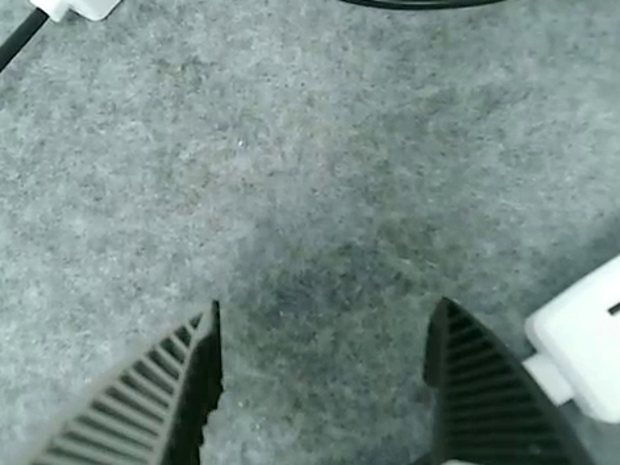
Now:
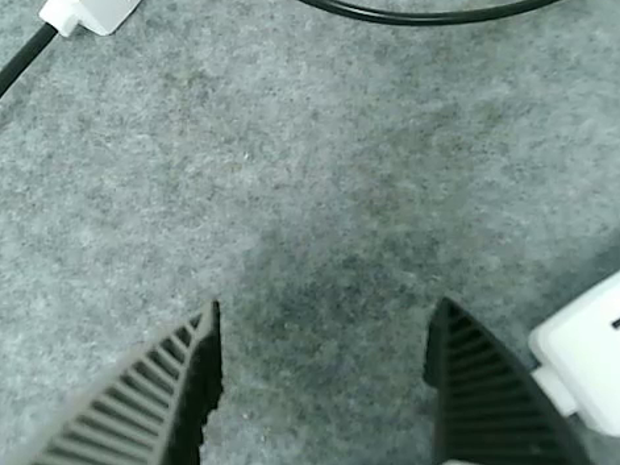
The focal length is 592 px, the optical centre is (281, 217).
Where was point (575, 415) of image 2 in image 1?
[571, 402]
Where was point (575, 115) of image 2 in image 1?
[573, 100]
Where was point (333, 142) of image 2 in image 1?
[329, 129]
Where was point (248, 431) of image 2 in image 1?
[243, 419]
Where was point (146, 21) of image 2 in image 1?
[139, 6]
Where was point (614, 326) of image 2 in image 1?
[610, 312]
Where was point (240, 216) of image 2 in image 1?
[234, 203]
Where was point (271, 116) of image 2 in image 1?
[266, 102]
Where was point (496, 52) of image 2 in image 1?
[494, 36]
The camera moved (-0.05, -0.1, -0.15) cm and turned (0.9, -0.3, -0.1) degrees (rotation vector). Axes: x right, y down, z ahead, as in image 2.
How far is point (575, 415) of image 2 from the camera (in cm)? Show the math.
Same point in image 1: (571, 402)
Lens distortion: small
Corrected for the turn = (571, 402) rotated by (-0.9, 0.3, 0.1) degrees = (576, 413)
Parallax in y = 413 − 415 = -2 px, too small to triangulate
Depth by eye ≈ 14.4 cm
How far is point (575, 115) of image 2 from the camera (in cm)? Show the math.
Same point in image 1: (573, 100)
Lens distortion: small
Corrected for the turn = (573, 100) rotated by (-0.9, 0.3, 0.1) degrees = (576, 110)
Parallax in y = 110 − 115 = -5 px, too small to triangulate
Depth by eye ≈ 16.0 cm
